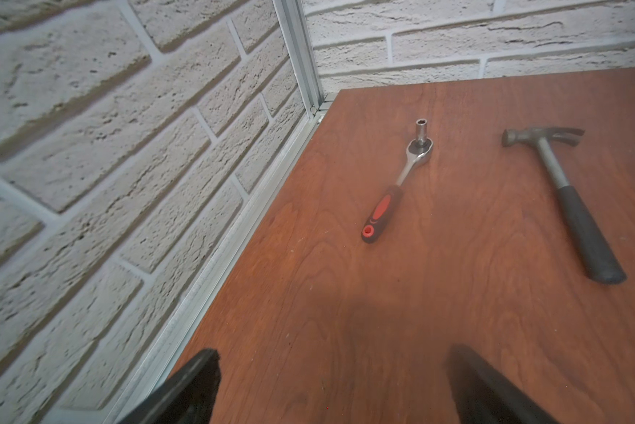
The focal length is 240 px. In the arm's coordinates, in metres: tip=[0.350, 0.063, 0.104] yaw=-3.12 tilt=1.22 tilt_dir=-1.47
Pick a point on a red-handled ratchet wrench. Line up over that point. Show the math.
Red-handled ratchet wrench: pixel (398, 184)
Going straight down, the gripper lands at: (368, 397)
Gap right in the picture ≈ 0.051 m
Gap up in the picture ≈ 0.177 m
Picture right, in the arm's axes = (cos(yaw), sin(yaw)) = (cos(-3.12), sin(-3.12)) = (-1.000, -0.022)
Picture up, in the arm's axes = (-sin(yaw), cos(yaw)) = (0.022, -1.000)
Move = gap right × picture right + gap up × picture up = 0.051 × (-1.000, -0.022) + 0.177 × (0.022, -1.000) = (-0.047, -0.178) m
New position = tip + move = (0.350, 0.063) + (-0.047, -0.178) = (0.303, -0.115) m
Length of the move = √((-0.047)² + (-0.178)²) = 0.184 m
Lined up before the move (within 0.02 m)? 0.184 ≥ 0.02, so no
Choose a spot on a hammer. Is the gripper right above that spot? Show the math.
Hammer: pixel (566, 202)
Going straight down, the gripper lands at: (368, 397)
Gap right in the picture ≈ 0.182 m
Gap up in the picture ≈ 0.119 m
Picture right, in the arm's axes = (cos(yaw), sin(yaw)) = (cos(-3.12), sin(-3.12)) = (-1.000, -0.022)
Picture up, in the arm's axes = (-sin(yaw), cos(yaw)) = (0.022, -1.000)
Move = gap right × picture right + gap up × picture up = 0.182 × (-1.000, -0.022) + 0.119 × (0.022, -1.000) = (-0.179, -0.123) m
New position = tip + move = (0.350, 0.063) + (-0.179, -0.123) = (0.171, -0.060) m
Length of the move = √((-0.179)² + (-0.123)²) = 0.217 m
Lined up (within 0.02 m)? 0.217 ≥ 0.02, so no
